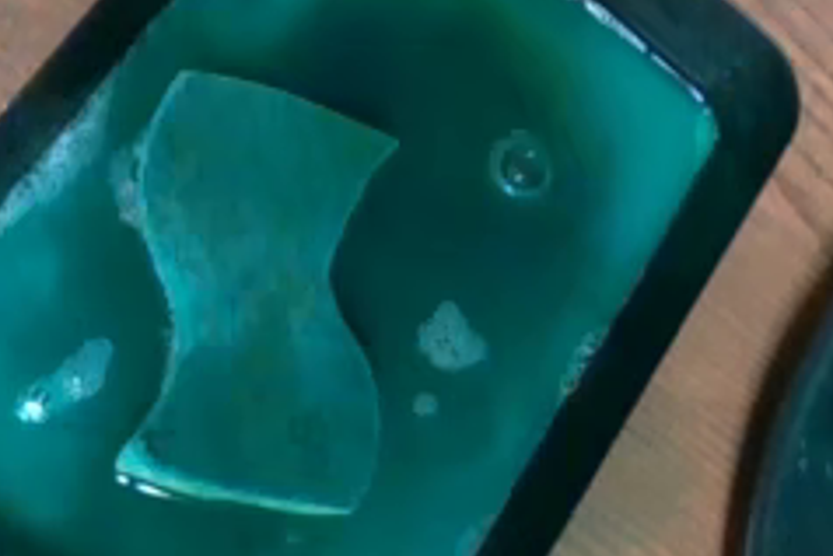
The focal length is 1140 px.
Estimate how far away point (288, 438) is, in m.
0.328
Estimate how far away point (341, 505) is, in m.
0.323
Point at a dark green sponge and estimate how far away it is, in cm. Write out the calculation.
Location: (257, 166)
Edge pixels: (244, 502), (272, 90)
Apparent size = sqrt((272 - 244)^2 + (502 - 90)^2) = 413 px
Actual size: about 11.6 cm
Distance from the camera = focal length * actual size / apparent size = 1140 * 11.6 / 413 = 32.0 cm
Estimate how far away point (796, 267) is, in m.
0.408
